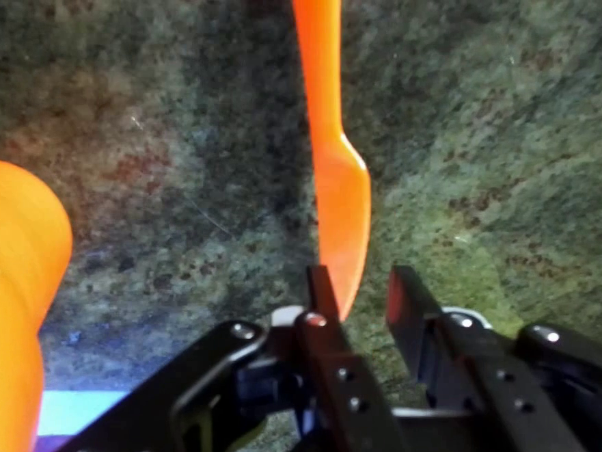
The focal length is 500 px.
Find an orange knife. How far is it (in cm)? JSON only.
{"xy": [341, 206], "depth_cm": 19.4}
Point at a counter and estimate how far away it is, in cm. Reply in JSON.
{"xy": [195, 206], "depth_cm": 19.9}
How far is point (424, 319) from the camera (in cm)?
13.4
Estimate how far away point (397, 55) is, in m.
0.182
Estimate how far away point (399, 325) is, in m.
0.156
